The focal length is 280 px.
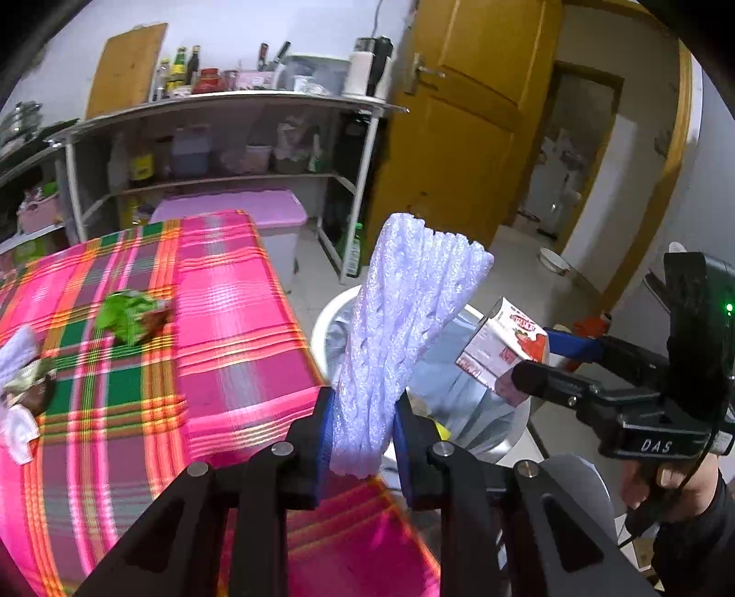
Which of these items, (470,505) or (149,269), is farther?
(149,269)

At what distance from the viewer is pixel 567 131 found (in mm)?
2039

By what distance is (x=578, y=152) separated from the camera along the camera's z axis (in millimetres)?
2259

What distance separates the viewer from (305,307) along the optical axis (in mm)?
1036

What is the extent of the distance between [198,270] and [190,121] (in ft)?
3.331

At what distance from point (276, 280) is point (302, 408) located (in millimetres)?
148

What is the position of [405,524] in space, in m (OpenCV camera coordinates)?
(0.024, 0.120, 0.134)

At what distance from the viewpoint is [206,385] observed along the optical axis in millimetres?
175

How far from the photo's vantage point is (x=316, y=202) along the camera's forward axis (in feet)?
4.402

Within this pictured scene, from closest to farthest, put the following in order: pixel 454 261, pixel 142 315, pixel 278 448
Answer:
pixel 278 448 → pixel 454 261 → pixel 142 315

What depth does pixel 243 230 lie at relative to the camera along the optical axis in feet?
1.131

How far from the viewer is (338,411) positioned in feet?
0.356

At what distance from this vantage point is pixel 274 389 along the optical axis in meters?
0.188

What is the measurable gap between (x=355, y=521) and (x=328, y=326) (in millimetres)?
187

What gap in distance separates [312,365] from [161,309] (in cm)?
13.9

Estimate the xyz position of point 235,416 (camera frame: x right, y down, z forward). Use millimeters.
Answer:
(-85, 62, 165)

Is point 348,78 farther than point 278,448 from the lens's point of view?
Yes
